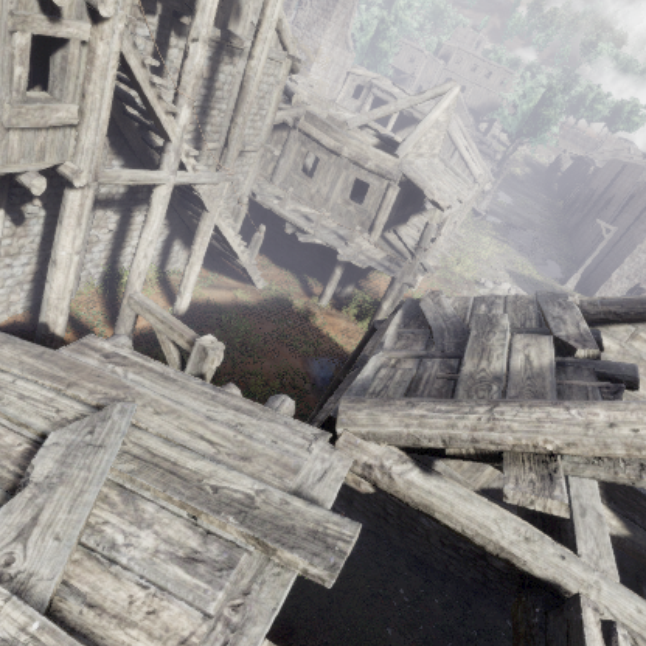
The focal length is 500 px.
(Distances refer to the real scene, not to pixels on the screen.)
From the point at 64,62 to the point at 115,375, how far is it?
626 cm

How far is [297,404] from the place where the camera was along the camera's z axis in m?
13.8

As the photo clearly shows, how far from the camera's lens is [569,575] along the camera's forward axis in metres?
4.23

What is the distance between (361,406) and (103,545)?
2470 mm

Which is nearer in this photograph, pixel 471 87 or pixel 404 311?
pixel 404 311

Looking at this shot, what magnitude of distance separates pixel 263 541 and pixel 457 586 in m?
9.37

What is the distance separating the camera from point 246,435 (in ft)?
13.3

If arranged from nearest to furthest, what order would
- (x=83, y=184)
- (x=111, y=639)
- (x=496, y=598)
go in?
(x=111, y=639)
(x=83, y=184)
(x=496, y=598)

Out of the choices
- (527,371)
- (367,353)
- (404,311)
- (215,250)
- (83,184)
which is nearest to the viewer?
(527,371)

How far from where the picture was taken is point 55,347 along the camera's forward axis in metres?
10.5

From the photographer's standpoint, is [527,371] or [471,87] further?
[471,87]

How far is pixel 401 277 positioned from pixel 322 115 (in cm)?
887

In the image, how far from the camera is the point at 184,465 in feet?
11.4

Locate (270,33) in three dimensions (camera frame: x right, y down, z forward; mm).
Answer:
(-1253, -6566, 11809)

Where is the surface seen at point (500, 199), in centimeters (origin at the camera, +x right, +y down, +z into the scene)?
(1862, -1286, 5583)

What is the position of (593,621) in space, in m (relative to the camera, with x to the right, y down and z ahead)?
(2.08, 2.32, 3.87)

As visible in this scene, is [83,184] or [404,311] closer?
[404,311]

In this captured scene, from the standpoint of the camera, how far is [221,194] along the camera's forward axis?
13.5m

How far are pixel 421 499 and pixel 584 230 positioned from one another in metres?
52.3

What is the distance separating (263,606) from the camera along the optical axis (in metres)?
2.84

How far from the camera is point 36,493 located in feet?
9.39

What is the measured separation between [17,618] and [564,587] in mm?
4144

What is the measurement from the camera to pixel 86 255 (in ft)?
43.9
